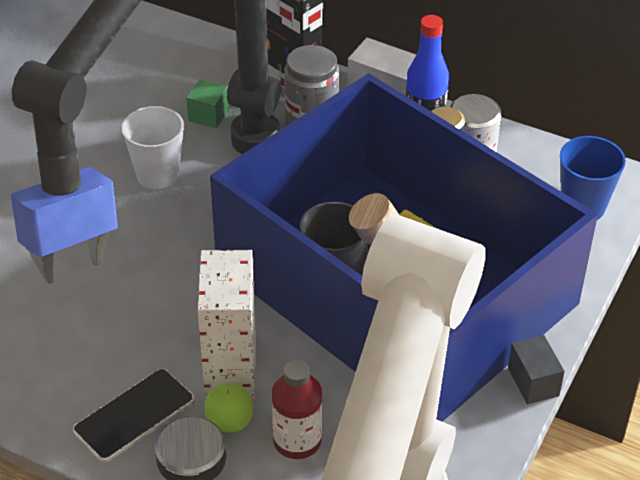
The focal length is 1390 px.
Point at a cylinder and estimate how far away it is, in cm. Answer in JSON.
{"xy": [370, 215], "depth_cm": 179.3}
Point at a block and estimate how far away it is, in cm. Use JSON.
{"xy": [535, 369], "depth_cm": 173.1}
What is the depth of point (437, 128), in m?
1.885
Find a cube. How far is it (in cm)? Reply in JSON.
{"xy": [207, 103], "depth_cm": 209.4}
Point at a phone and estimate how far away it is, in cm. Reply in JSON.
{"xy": [133, 415], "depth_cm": 173.0}
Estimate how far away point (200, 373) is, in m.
1.788
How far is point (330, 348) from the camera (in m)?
1.807
